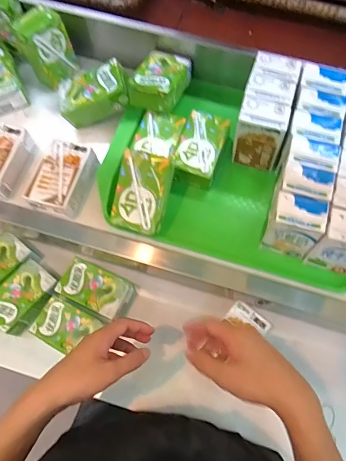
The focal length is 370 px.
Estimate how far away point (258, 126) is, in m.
0.512
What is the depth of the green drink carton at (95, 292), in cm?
60.0
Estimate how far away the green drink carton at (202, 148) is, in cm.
56.3
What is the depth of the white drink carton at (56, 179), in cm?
54.7
